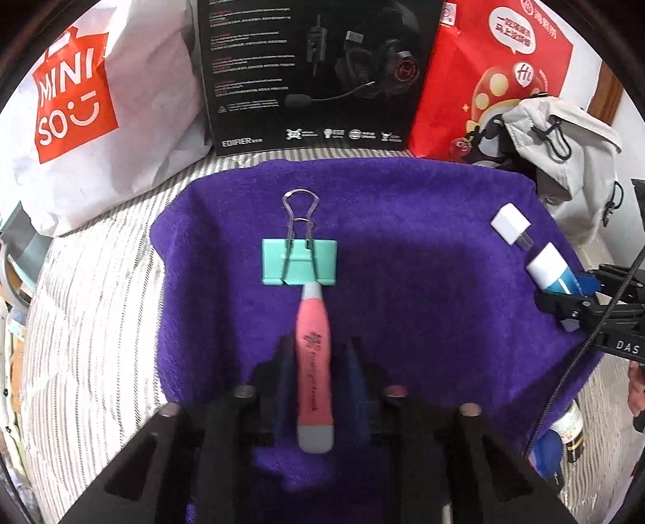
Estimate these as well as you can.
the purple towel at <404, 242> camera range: 17.2 cm.
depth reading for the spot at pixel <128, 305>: 13.4 cm.
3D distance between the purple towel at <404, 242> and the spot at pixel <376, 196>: 4.3 cm.
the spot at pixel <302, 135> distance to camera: 23.0 cm.
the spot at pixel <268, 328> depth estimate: 13.0 cm.
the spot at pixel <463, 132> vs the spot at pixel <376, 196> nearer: The spot at pixel <376, 196>.
